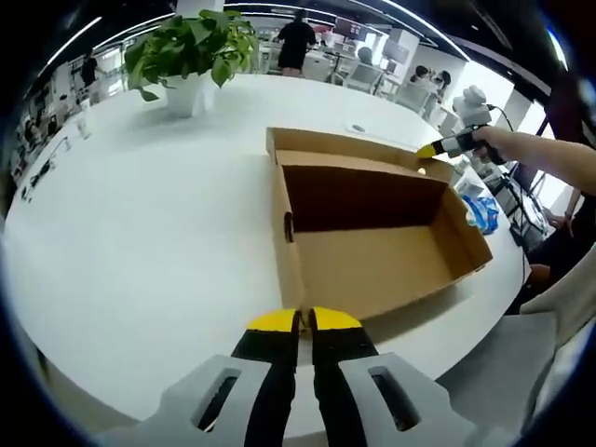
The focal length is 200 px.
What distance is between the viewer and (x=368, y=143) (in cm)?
35.6

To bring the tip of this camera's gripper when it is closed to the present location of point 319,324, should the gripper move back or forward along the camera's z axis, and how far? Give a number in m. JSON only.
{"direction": "back", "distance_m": 0.034}

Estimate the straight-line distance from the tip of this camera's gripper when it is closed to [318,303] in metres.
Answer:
0.079

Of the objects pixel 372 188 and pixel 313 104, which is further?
pixel 313 104

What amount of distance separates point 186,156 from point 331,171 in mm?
277

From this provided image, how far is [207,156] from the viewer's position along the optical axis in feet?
1.028

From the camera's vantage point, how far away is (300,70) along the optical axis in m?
2.170

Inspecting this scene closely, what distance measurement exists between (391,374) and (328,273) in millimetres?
177

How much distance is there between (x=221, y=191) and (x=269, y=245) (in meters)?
0.116

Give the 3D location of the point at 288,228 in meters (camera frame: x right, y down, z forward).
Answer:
(-0.013, 0.005, 0.153)

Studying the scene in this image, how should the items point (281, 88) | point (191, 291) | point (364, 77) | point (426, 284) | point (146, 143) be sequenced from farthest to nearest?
point (364, 77) > point (281, 88) > point (146, 143) > point (426, 284) > point (191, 291)

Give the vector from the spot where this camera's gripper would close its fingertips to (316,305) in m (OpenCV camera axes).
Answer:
(0.014, 0.036, 0.066)

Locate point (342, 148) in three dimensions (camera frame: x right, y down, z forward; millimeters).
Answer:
(71, -140, 353)

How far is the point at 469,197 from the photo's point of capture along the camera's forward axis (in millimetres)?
383

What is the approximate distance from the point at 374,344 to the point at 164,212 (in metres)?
0.323

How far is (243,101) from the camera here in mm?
504

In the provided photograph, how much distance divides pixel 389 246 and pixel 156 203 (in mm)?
350

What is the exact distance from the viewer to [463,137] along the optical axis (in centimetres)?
23.6

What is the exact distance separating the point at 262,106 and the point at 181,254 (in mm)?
475

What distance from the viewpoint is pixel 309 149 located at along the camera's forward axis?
342mm

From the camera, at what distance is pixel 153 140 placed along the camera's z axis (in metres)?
0.322

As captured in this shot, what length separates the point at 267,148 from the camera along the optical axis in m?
0.322

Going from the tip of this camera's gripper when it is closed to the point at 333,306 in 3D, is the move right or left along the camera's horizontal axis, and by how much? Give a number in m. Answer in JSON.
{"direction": "right", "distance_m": 0.033}

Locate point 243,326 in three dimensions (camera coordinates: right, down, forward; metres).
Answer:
(-0.062, 0.106, 0.173)

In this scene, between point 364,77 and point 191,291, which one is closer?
point 191,291

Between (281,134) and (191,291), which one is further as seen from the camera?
(281,134)

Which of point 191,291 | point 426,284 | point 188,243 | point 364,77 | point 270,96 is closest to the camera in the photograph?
point 191,291
